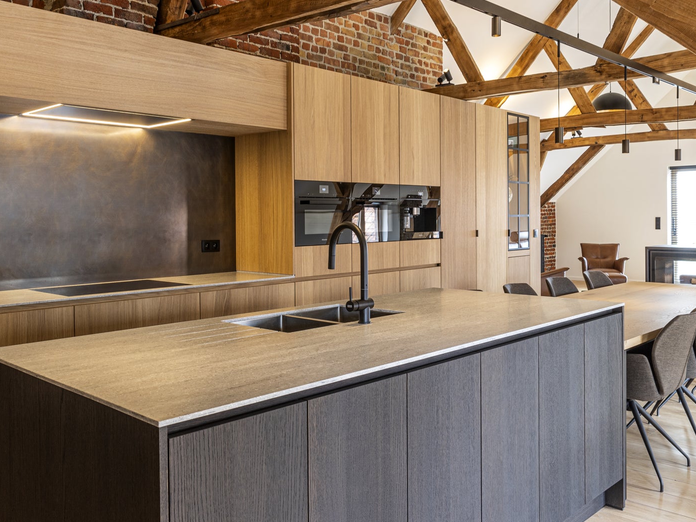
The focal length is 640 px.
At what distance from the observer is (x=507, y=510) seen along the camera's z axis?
2.35 meters

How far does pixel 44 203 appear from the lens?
3655 millimetres

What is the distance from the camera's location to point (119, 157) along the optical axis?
4.04m

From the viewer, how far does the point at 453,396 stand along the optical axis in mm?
2095

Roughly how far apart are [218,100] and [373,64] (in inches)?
107

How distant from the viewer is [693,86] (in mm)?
5798

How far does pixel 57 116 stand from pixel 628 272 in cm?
1153

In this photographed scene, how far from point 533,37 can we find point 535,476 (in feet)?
23.1

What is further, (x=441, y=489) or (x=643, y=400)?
(x=643, y=400)

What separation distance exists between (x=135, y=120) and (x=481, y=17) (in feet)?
15.2

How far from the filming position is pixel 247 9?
160 inches

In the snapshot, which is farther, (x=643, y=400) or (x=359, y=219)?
(x=359, y=219)

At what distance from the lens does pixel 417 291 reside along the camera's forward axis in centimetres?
350

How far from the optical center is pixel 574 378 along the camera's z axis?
2.73 meters

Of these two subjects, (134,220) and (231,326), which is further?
(134,220)

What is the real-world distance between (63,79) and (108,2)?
43.9 inches

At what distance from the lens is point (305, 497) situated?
1.61 metres

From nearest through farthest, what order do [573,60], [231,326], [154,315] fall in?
[231,326]
[154,315]
[573,60]

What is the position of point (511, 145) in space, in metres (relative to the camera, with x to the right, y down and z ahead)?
(1.65, -1.18, 6.64)

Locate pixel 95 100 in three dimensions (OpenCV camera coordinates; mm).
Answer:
(-1336, -851, 3302)

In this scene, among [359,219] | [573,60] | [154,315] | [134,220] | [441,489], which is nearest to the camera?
[441,489]

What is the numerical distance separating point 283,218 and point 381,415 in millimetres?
2768

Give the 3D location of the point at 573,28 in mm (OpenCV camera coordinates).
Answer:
(3059, -3170, 8880)
